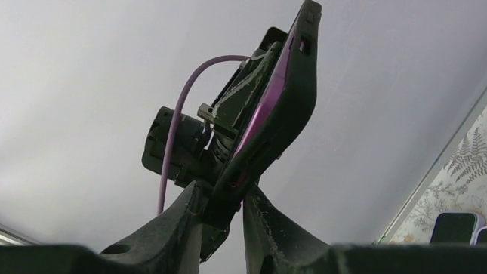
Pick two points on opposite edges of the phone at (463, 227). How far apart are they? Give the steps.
Real size ≈ 6.7 cm
Edge pixels: (434, 227), (480, 228)
Apparent size = √((480 − 434)² + (228 − 227)²) = 46 px
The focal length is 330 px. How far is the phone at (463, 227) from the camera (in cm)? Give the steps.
Distance from the camera = focal length × real size / apparent size = 330 × 6.7 / 46 = 48.1 cm
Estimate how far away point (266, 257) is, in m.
0.066
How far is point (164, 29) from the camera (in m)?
0.639
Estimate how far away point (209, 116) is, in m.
0.274
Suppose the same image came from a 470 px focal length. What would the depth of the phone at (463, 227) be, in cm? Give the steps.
Distance from the camera = focal length × real size / apparent size = 470 × 6.7 / 46 = 68.5 cm
